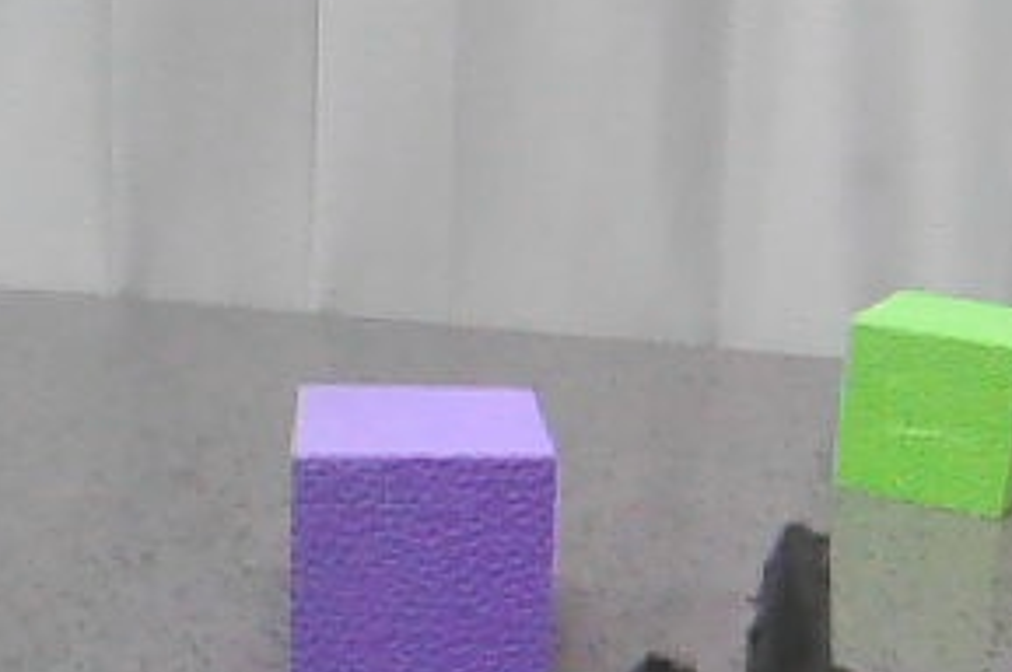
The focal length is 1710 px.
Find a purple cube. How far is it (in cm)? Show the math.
Pixel: (425, 495)
Edge pixels: (292, 540), (555, 540)
Size in pixels = 555 - 292 = 263 px
Real size ≈ 5.9 cm
Depth = focal length · real size / size in pixels = 1710 · 5.9 / 263 = 38.4 cm
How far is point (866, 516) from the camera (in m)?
0.56
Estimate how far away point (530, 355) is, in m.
0.73
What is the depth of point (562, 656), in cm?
43.6
